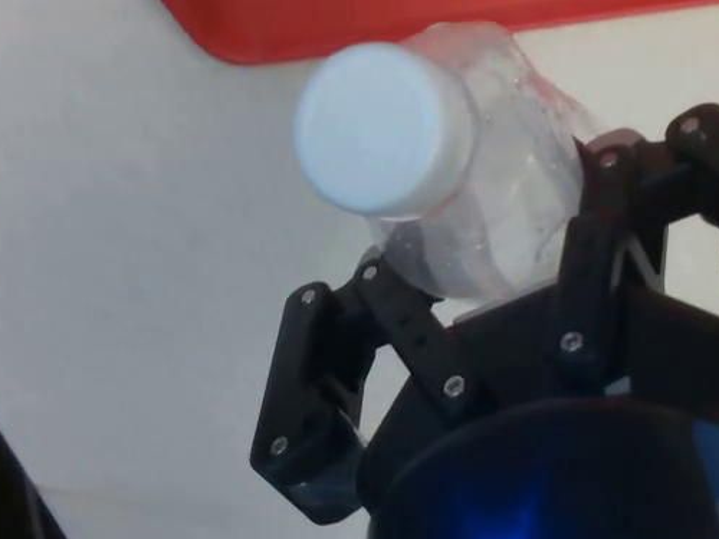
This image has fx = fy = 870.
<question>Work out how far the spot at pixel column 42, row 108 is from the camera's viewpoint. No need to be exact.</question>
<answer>492 millimetres.</answer>
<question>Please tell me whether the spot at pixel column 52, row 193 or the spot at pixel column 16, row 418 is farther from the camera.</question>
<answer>The spot at pixel column 16, row 418.</answer>
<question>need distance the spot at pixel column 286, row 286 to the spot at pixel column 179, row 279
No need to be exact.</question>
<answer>68 millimetres.</answer>
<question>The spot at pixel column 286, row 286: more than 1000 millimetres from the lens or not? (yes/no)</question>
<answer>No.</answer>
